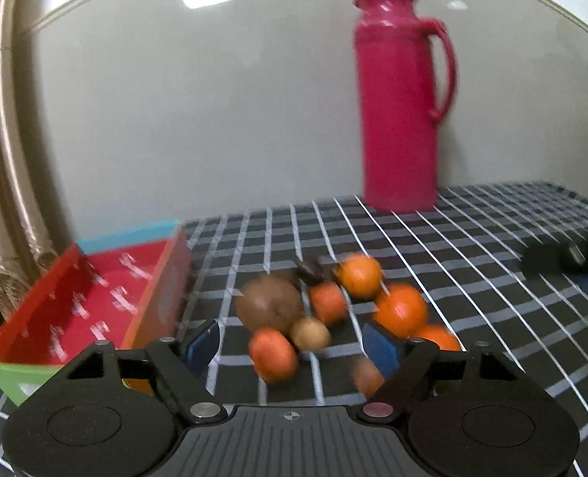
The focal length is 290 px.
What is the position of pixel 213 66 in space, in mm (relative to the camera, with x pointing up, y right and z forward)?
(302, -140, 435)

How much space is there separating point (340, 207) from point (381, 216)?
0.244 ft

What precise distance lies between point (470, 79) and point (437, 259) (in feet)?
1.398

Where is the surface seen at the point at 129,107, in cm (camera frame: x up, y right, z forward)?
(25.1, -30.6, 44.7)

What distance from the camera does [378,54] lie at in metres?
0.347

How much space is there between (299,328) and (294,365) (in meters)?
0.029

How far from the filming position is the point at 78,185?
496 mm

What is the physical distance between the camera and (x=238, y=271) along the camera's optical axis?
333mm

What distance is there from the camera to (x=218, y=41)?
0.415 metres

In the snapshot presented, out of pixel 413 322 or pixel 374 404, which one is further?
pixel 413 322

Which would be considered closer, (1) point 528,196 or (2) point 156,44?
(2) point 156,44

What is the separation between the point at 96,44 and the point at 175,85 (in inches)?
8.62

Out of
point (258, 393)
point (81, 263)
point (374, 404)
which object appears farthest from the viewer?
point (81, 263)

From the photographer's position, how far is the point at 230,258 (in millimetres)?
362

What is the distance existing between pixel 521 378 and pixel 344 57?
0.527 m

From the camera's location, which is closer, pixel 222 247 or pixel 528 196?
pixel 222 247

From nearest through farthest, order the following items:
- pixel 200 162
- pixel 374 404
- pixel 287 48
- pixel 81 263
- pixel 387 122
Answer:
pixel 374 404
pixel 81 263
pixel 387 122
pixel 287 48
pixel 200 162

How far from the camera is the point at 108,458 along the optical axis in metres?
0.035

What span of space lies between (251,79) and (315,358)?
0.450 meters

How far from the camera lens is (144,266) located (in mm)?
351

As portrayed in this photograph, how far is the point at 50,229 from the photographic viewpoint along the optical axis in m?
0.510

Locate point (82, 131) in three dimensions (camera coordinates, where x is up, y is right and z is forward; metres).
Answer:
(0.225, -0.428, 0.451)

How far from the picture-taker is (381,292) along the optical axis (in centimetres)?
26.8
